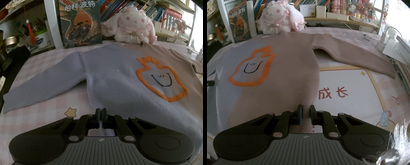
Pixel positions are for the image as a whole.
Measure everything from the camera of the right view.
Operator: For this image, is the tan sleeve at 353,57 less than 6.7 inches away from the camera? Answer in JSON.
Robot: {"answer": false}
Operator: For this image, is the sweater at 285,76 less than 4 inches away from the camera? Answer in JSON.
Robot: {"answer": false}
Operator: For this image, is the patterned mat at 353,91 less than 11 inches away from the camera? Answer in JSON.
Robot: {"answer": true}
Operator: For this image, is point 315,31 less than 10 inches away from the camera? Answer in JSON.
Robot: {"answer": false}
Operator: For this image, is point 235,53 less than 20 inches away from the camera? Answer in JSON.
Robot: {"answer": true}
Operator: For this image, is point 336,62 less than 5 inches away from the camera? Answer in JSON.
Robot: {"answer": false}
